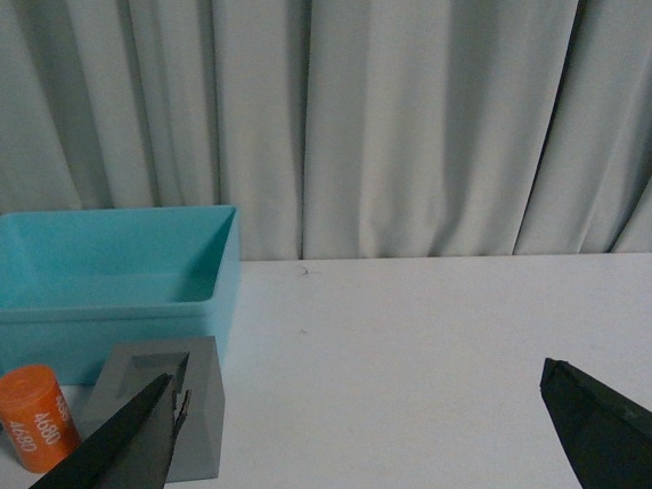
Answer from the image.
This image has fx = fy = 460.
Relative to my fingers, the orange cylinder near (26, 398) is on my left.
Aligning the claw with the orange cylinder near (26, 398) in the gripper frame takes 8.8 in left and 7.3 in down.
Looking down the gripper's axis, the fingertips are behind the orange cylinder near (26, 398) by 6.9 in.
